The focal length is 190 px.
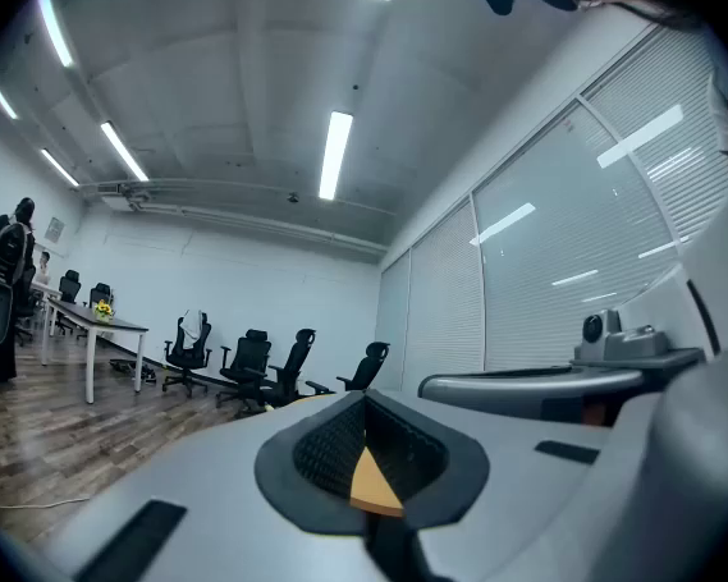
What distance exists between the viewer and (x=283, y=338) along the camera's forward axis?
2.94 meters

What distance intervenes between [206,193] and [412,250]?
4024mm

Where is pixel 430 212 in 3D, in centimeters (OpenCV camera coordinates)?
(75.1, -87.9, 203.4)

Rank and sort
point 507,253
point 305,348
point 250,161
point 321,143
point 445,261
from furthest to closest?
point 250,161 → point 321,143 → point 305,348 → point 445,261 → point 507,253

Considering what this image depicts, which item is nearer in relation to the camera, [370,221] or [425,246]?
[425,246]

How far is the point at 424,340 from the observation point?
176.2 cm

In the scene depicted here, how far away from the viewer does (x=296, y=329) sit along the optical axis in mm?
3028

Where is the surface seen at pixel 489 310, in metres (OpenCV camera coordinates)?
(0.796, 0.122, 1.107)

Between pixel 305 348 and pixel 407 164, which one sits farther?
pixel 407 164

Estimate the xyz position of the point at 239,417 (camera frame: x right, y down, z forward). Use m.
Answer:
(-1.336, 1.379, 1.647)

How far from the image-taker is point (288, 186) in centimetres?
319.1

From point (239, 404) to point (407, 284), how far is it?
2625 mm

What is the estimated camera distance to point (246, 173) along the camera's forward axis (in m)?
2.90

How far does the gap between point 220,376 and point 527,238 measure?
397.3 centimetres

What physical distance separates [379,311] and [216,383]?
9.542 ft

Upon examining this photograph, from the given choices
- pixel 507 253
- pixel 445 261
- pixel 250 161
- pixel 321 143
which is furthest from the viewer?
pixel 250 161

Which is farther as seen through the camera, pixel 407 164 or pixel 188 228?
pixel 188 228

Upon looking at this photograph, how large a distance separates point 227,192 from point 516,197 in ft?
14.13

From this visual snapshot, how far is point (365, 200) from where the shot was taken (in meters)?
3.23

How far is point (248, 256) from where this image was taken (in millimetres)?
3093

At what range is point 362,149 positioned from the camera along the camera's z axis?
2342mm

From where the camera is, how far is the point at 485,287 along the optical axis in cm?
117.0

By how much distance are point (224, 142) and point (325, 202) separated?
201.9 centimetres
